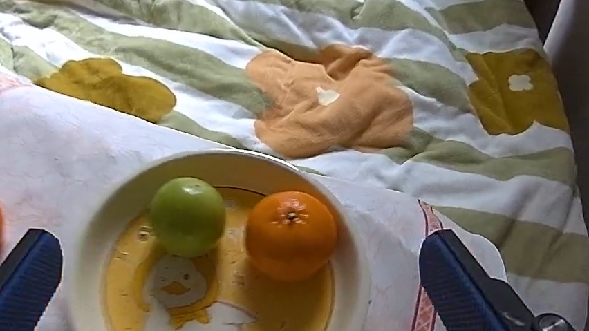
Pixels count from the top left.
After a left-right mirror of this image, would the green apple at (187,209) sit in the left or right half?
1. right 2. left
1. right
Looking from the camera, should the label 'the small orange fruit at (290,228) is on the left of the green apple' be rejected?
1. yes 2. no
1. yes
